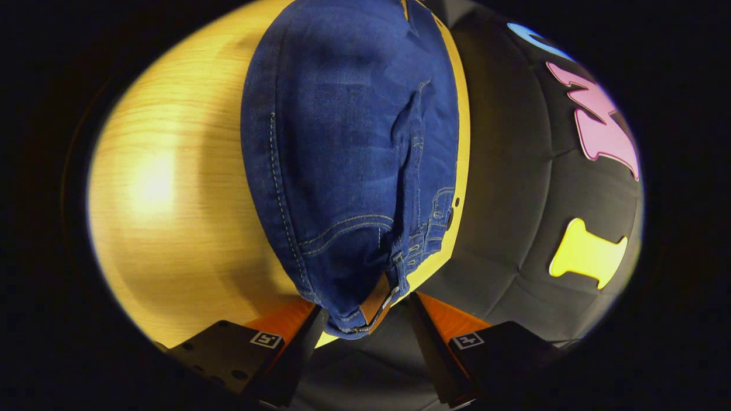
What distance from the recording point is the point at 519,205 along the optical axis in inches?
13.79

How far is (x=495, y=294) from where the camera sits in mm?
388

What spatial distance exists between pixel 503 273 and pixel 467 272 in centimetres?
11.7

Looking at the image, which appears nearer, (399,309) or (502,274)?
(502,274)

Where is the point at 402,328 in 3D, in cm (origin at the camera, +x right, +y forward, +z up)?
(12.2, 47.7, -45.6)

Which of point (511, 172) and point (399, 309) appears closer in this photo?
point (511, 172)

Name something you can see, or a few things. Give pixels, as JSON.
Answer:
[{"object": "waist", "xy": [368, 298]}]

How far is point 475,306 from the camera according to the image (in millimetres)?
430

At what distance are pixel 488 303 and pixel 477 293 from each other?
0.057m

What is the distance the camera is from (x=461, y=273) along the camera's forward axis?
48.7cm

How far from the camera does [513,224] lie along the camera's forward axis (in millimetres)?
366

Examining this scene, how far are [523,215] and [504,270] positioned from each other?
178 millimetres

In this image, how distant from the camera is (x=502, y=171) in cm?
38.1

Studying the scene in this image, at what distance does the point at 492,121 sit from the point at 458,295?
1.963 feet

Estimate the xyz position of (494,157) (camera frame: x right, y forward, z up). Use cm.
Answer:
(33.8, 39.3, 14.4)

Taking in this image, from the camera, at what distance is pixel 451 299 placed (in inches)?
19.67

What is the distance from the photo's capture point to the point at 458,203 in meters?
0.440
